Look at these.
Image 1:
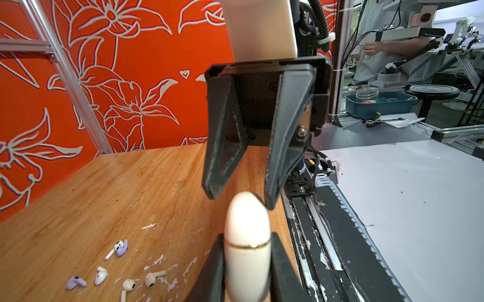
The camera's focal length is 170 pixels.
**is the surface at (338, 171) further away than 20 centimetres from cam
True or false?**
True.

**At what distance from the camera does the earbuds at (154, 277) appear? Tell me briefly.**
Depth: 26.6 centimetres.

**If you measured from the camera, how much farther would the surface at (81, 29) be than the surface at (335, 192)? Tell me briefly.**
Roughly 20.9 centimetres.

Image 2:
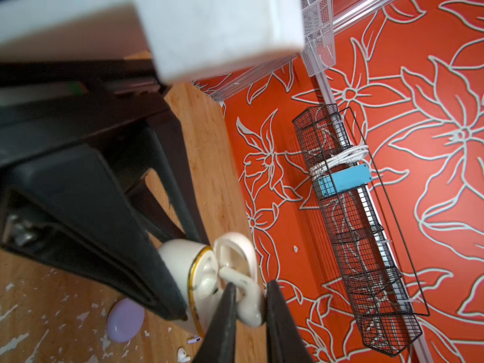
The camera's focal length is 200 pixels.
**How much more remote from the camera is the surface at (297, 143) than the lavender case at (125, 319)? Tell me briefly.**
It's 42.2 centimetres farther away.

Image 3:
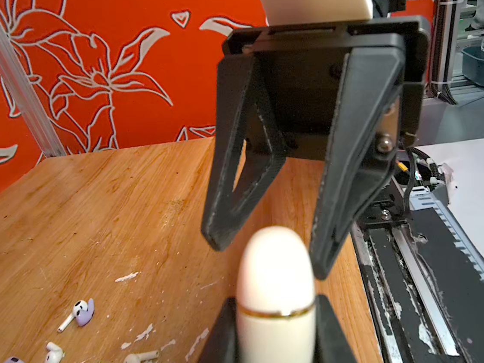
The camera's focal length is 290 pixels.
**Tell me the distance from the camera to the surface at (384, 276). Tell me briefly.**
31.9 centimetres or so.

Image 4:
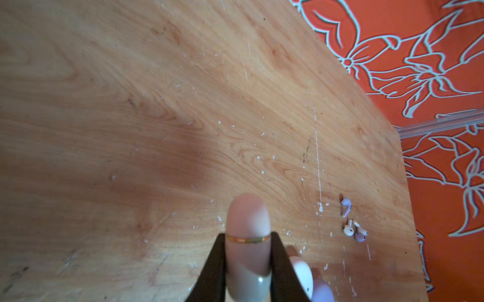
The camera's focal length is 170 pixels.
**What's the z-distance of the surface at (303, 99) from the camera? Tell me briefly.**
About 30.6 centimetres.

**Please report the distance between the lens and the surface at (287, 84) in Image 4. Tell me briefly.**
That's 28.4 centimetres.

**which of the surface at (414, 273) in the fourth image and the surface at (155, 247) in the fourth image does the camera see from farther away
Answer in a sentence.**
My answer is the surface at (414, 273) in the fourth image.

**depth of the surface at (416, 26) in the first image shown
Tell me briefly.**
Looks like 56.4 centimetres.

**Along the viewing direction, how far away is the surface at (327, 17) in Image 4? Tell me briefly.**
I'd say 39.4 centimetres.

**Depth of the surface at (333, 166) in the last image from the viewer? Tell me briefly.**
32.1 centimetres.

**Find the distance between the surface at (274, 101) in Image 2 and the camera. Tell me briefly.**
76.4 centimetres from the camera.

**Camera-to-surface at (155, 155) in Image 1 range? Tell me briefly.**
It's roughly 65.7 centimetres from the lens.

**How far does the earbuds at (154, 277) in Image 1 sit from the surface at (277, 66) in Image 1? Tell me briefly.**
Somewhere around 33.1 centimetres.

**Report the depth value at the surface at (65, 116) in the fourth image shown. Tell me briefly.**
11.7 centimetres.

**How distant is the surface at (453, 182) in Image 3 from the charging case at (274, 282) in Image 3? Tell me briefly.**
Estimated: 44.5 centimetres.

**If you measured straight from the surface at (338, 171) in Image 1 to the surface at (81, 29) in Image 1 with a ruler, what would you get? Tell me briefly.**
approx 94.4 centimetres

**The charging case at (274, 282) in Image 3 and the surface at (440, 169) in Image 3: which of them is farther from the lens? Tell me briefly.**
The surface at (440, 169) in Image 3.

